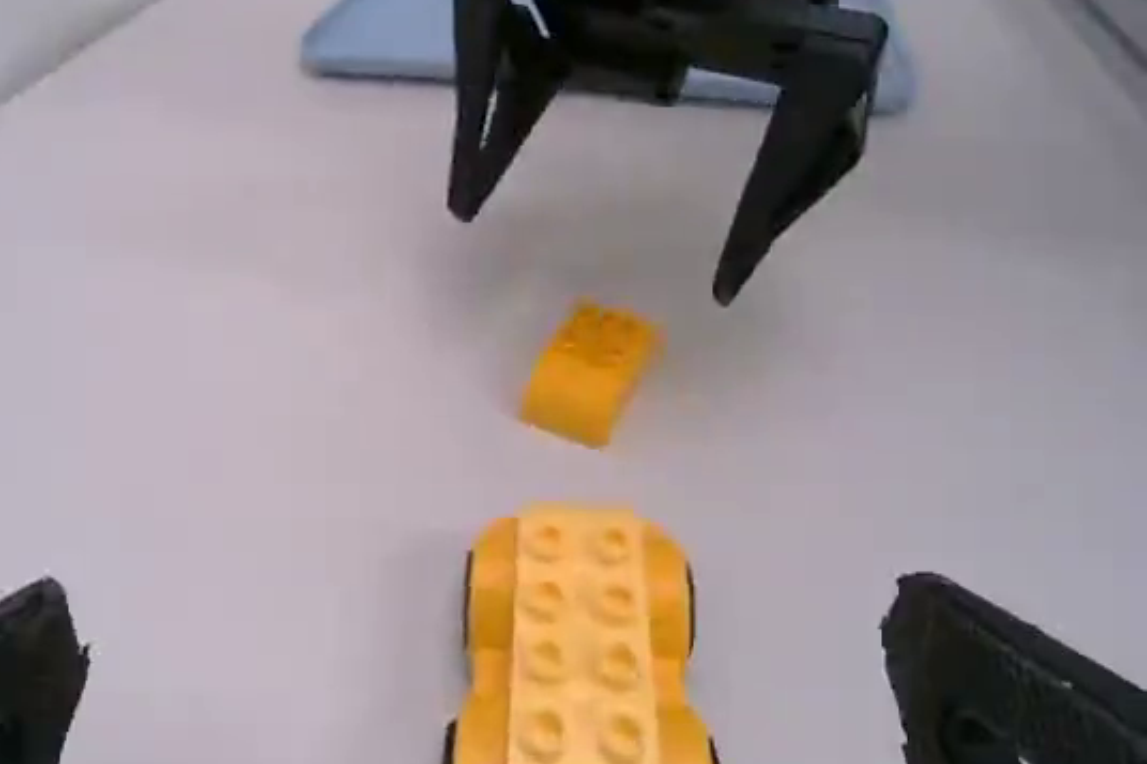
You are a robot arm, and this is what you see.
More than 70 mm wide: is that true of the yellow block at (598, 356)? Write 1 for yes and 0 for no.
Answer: 0
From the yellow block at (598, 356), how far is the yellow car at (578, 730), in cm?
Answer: About 13.8 cm, straight-line.
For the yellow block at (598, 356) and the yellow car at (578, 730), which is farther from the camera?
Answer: The yellow block, I'd say.
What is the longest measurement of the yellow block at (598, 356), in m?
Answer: I make the yellow block at (598, 356) about 0.051 m.
